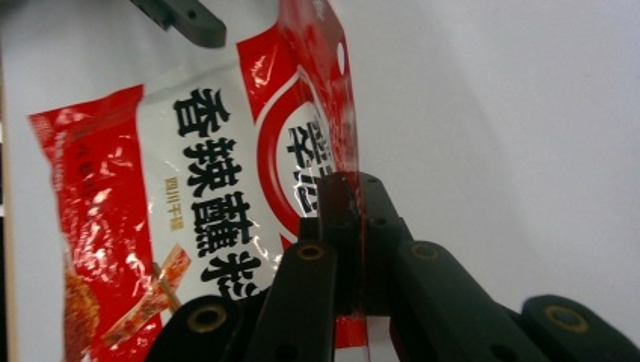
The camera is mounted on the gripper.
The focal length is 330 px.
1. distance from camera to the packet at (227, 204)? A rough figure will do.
15 centimetres
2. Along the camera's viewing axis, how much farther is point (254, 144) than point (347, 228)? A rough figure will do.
8 centimetres
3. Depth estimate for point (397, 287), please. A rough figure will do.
7 centimetres
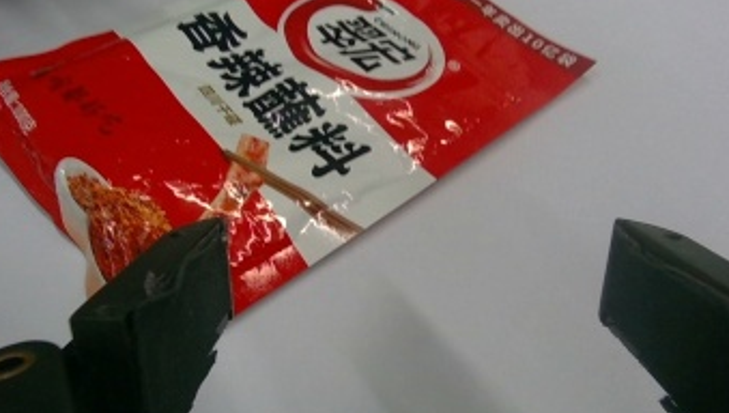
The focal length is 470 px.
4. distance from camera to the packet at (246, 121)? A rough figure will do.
18 centimetres
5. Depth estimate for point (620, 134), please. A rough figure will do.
20 centimetres
